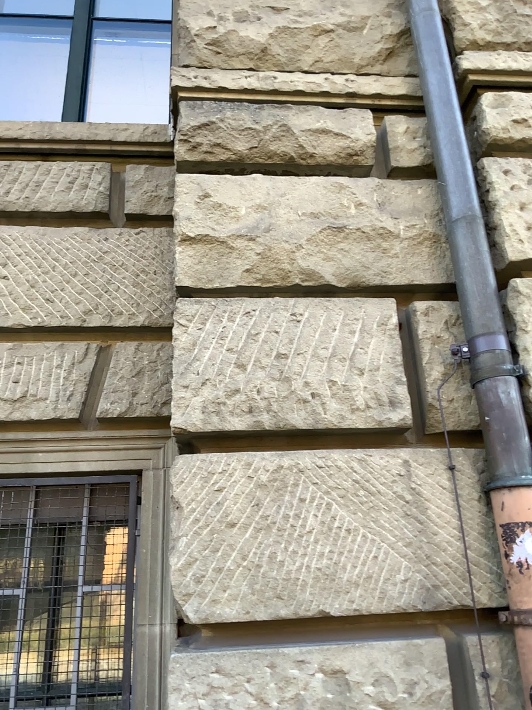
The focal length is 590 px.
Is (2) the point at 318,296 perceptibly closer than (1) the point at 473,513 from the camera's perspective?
No

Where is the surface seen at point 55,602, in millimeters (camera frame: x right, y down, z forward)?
(-772, 936, 2164)

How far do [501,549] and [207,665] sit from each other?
33.5 inches

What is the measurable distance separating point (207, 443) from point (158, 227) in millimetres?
1039

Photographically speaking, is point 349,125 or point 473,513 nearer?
point 473,513

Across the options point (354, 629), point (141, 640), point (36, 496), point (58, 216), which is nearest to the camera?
point (354, 629)

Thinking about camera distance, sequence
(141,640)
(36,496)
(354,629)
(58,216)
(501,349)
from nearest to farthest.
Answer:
(354,629), (501,349), (141,640), (36,496), (58,216)

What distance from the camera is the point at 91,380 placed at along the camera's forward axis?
214 centimetres

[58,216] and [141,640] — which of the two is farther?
[58,216]

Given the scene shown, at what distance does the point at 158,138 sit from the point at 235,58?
0.47m

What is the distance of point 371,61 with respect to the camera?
2.44 m

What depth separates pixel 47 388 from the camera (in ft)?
6.95

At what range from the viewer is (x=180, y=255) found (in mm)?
1975

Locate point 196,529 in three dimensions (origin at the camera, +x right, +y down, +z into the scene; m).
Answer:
(-0.19, 0.50, 1.60)

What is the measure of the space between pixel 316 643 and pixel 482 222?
55.3 inches

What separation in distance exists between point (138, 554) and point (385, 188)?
5.14 feet

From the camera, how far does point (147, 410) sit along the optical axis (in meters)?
2.14

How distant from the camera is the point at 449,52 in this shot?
7.54 feet

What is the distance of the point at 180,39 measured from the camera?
2.39 metres

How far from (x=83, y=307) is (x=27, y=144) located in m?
0.84

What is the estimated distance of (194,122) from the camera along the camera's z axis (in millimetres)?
2137

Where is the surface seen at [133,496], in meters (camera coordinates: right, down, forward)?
(-0.48, 0.54, 2.14)

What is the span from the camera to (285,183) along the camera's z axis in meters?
2.10
